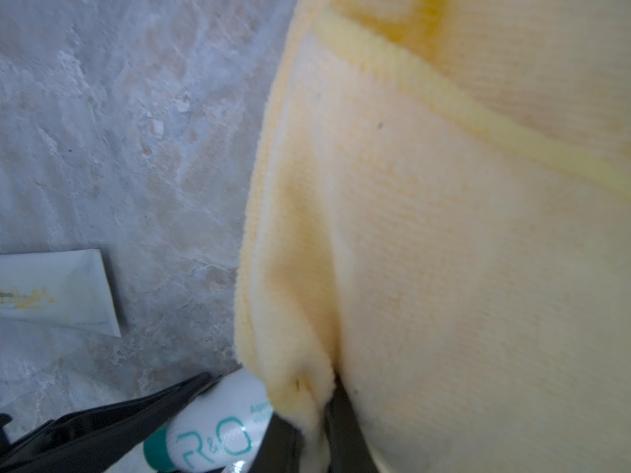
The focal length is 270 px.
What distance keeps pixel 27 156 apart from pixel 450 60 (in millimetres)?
212

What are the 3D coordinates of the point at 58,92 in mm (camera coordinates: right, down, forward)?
(-124, -65, 131)

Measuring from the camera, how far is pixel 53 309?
0.505ft

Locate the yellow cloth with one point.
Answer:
(448, 245)

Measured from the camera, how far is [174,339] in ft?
0.49

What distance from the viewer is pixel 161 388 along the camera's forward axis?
16.4 cm

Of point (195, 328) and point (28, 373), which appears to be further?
point (28, 373)

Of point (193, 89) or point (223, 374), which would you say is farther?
point (223, 374)

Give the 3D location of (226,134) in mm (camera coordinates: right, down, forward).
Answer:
(-36, -38, 107)

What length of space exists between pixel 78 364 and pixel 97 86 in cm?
17.4

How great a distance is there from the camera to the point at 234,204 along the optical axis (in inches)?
4.49

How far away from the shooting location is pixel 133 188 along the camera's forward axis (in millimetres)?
130

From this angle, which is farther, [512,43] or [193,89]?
[193,89]

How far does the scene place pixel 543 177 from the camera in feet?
0.24

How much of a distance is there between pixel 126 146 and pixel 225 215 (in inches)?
2.30

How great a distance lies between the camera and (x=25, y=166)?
6.04 inches

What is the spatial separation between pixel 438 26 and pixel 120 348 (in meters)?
0.21

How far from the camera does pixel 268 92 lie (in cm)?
9.7
